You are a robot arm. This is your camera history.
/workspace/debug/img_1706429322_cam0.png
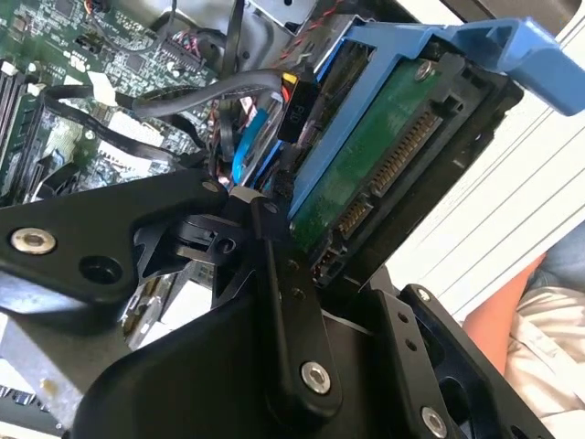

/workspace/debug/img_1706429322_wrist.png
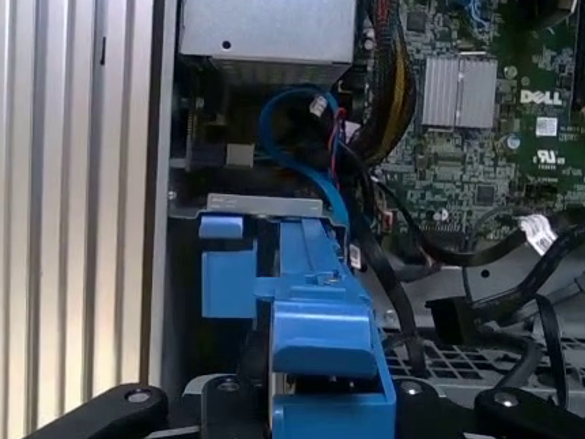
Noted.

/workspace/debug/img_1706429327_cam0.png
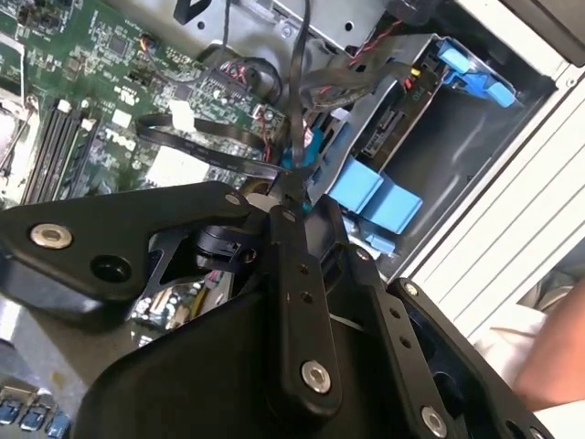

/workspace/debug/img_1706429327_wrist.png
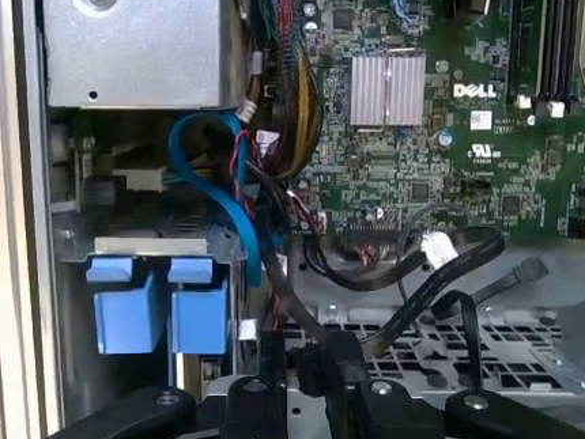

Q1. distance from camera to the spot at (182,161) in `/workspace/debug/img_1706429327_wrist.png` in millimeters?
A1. 266 millimetres

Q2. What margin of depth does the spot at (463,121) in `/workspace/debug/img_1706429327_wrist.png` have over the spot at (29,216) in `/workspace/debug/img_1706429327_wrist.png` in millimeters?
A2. 142 millimetres

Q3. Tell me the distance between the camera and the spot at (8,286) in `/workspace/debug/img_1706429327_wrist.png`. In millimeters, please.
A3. 376 millimetres

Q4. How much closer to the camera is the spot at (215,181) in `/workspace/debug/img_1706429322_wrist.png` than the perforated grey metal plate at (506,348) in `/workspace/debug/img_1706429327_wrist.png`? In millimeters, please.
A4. 104 millimetres

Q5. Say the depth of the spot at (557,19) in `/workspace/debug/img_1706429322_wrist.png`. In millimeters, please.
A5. 281 millimetres

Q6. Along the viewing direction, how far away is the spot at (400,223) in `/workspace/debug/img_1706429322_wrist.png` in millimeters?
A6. 346 millimetres

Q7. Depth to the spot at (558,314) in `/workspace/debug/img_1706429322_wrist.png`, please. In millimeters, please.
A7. 371 millimetres

